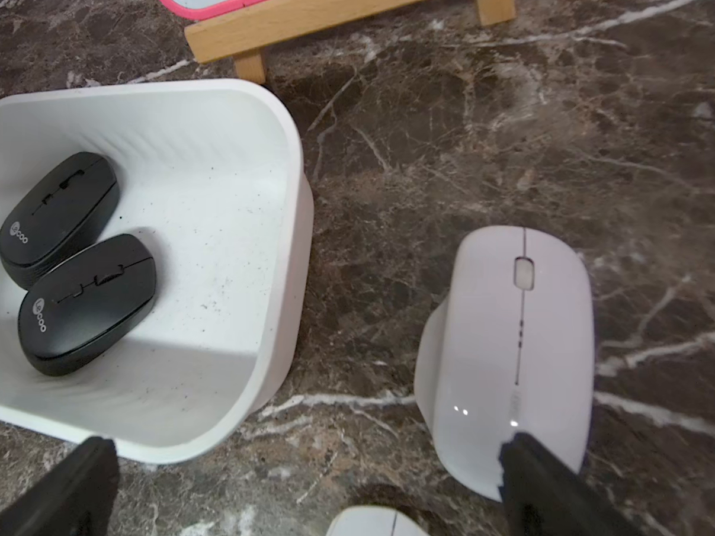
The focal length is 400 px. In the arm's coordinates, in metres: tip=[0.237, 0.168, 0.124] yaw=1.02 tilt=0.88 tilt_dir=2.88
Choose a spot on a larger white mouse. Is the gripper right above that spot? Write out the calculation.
Larger white mouse: at (509, 337)
Where the gripper would land: (376, 428)
Error right in the image ≈ 0.061 m
Error up in the image ≈ 0.035 m
Image right, in the arm's axes = (cos(yaw), sin(yaw)) = (cos(1.02), sin(1.02)) = (0.523, 0.852)
Image up, in the arm's axes = (-sin(yaw), cos(yaw)) = (-0.852, 0.523)
Move = error right × image right + error up × image up = 0.061 × (0.523, 0.852) + 0.035 × (-0.852, 0.523) = (0.002, 0.070) m
Target = tip + move = (0.237, 0.168) + (0.002, 0.070) = (0.239, 0.238) m
Length of the move = √(0.002² + 0.070²) = 0.070 m
Lined up (within 0.02 m)? 0.070 ≥ 0.02, so no
